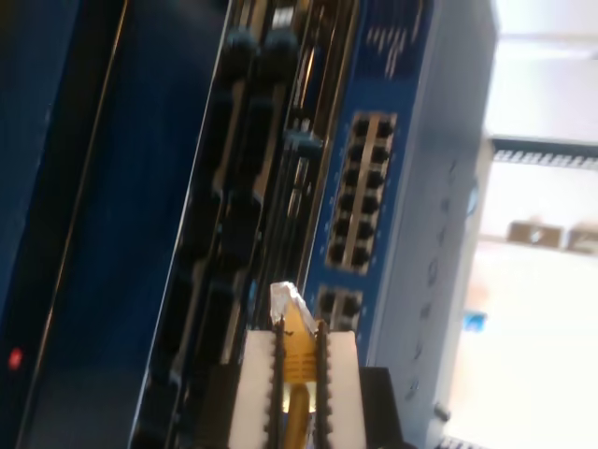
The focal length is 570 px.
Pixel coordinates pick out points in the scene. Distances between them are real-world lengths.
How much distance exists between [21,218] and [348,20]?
0.222m

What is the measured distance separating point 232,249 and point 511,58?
1944mm

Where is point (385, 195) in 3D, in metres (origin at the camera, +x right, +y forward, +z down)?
(0.042, 0.302, -0.015)

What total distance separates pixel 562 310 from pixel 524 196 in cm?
37.0

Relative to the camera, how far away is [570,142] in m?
0.770

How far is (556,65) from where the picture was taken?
1946mm

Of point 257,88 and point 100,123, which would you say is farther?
point 100,123

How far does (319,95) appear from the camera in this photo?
31.0 centimetres

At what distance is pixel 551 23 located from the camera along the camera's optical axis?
1.934 meters

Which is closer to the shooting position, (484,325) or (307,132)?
(307,132)

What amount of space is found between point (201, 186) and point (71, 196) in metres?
0.099

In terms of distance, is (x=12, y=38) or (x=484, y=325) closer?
(x=12, y=38)

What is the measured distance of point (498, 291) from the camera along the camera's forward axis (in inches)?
71.59

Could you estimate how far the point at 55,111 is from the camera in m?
0.348

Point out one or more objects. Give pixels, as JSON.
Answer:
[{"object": "thin yellow network cable", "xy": [297, 411]}]

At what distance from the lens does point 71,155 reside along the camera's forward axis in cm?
36.3

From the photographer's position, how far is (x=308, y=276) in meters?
0.314

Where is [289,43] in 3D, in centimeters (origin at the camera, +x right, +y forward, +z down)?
(-0.9, 31.2, -9.8)
